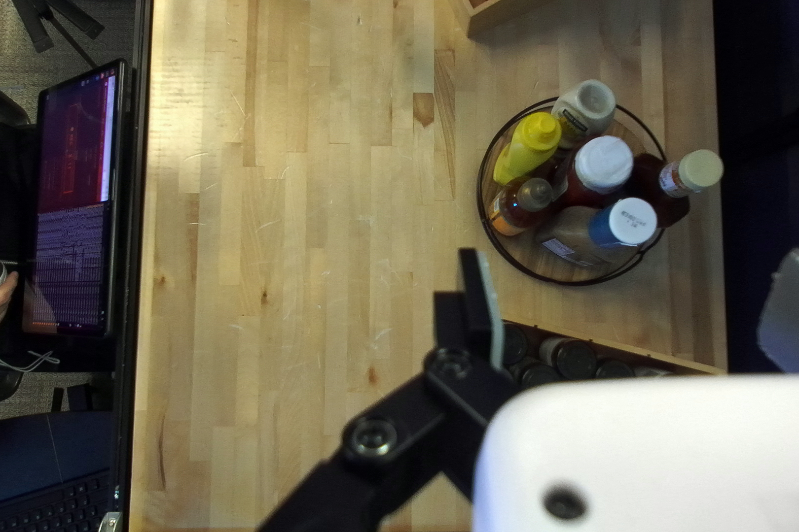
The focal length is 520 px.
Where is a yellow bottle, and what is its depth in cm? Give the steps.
Location: (536, 135)
Edge pixels: (511, 140), (544, 161)
Apparent span = sqrt((544 - 511)^2 + (161 - 140)^2) = 39 px
True span ≈ 4.1 cm
Distance = focal length * true span / apparent span = 520 * 4.1 / 39 = 54.7 cm
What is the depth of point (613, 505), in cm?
7.0
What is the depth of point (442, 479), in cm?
66.0
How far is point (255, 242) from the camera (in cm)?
68.1
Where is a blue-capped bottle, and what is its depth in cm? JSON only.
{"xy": [592, 237], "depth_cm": 51.0}
